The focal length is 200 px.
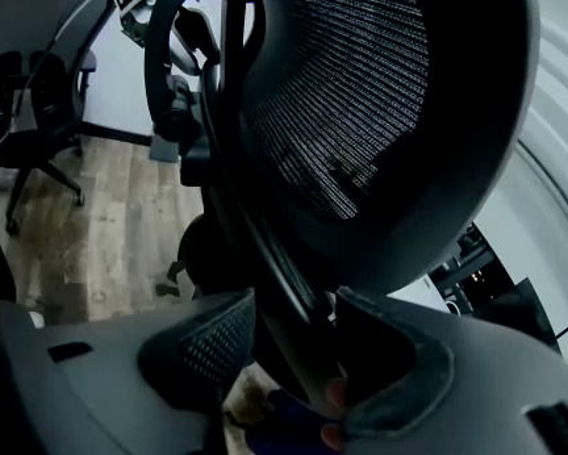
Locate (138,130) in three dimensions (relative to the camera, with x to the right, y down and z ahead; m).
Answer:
(-1.076, -0.649, 1.164)

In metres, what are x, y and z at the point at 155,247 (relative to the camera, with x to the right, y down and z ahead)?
(-0.693, 0.130, 1.005)

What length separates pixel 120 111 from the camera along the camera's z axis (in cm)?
100.5

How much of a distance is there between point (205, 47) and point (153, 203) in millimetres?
1149

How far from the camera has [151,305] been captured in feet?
2.779

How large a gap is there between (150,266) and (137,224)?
25.7 centimetres

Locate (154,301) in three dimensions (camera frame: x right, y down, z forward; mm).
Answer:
(-610, 370, 865)

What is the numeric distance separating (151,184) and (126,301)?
29.37 inches

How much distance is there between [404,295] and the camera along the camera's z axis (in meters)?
0.734

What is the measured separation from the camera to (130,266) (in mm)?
869

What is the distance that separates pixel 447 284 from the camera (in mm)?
1183

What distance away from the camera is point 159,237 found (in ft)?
3.446

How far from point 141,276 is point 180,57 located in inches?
39.51

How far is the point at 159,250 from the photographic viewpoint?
101.4 centimetres

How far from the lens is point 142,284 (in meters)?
0.868

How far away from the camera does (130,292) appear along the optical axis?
81.4 centimetres
